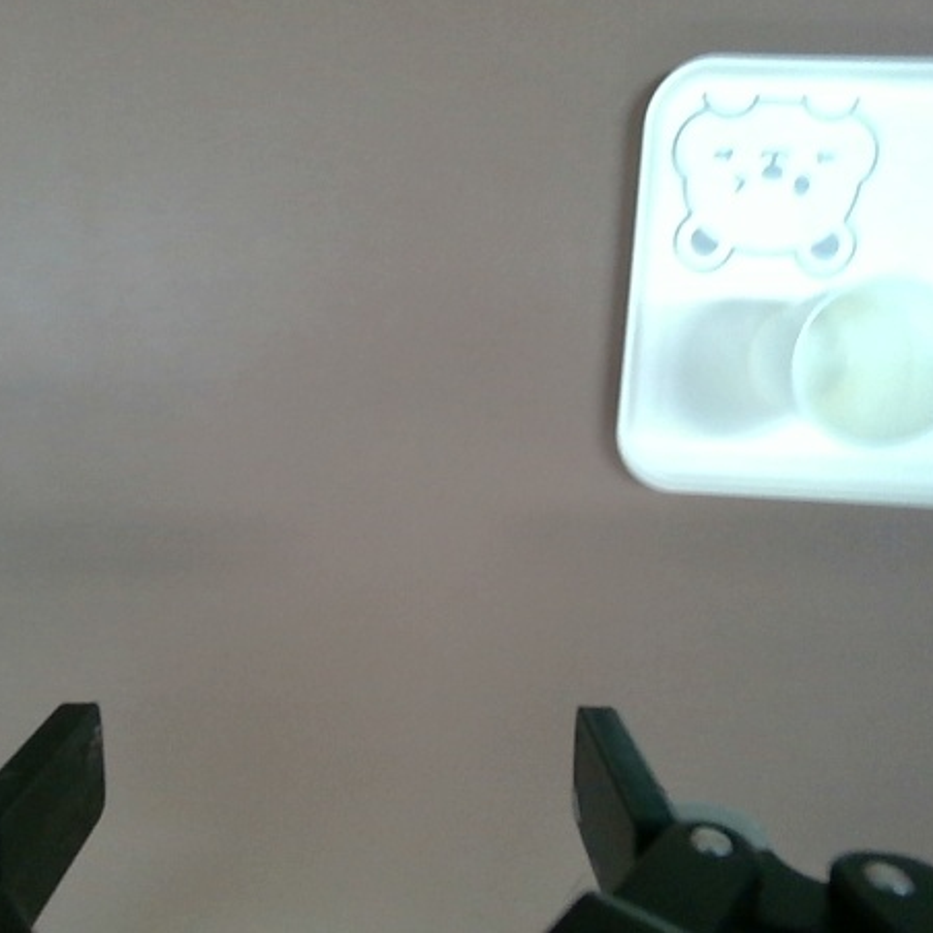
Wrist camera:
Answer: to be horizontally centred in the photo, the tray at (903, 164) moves left.
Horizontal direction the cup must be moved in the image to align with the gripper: left.
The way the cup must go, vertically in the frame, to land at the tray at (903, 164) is up.
